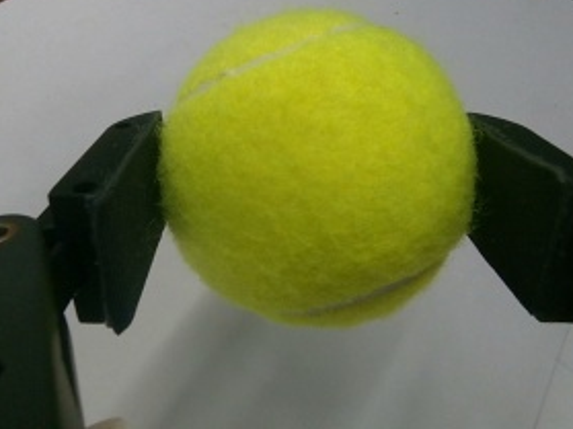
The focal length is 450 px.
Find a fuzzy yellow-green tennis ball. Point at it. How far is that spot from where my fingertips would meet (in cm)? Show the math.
Where the fingertips would meet: pixel (302, 163), depth ≈ 10.8 cm
Fuzzy yellow-green tennis ball: pixel (317, 157), depth ≈ 8.1 cm
Forward = object depth − fingertip depth = 8.1 − 10.8 = -2.7 cm
Right of the fingertips ≈ 0.2 cm
Down from the fingertips ≈ 0.0 cm
Total distance = √(forward² + right² + down²) = √((-2.7)² + 0.2² + 0.0²) = 2.7 cm
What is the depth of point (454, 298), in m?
0.18
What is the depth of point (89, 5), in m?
0.23
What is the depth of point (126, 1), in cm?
23.9
